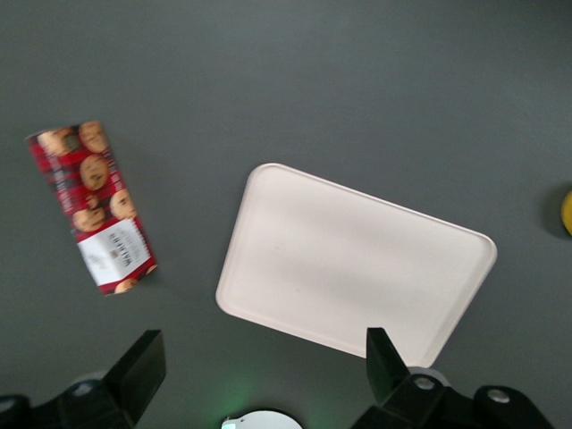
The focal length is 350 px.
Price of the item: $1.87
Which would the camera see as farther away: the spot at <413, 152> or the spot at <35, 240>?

It's the spot at <35, 240>.

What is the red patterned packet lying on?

A dark grey surface

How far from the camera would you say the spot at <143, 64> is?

About 47.4 centimetres.

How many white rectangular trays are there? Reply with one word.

One

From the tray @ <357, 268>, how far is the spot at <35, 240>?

The distance is about 53.4 centimetres.

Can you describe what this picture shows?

A robot gripper's view of a dark grey surface with a white rectangular tray, a red plaid packet with round brown shapes printed on it, and part of a yellow object at the right edge.

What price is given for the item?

The item's price is $1.87.

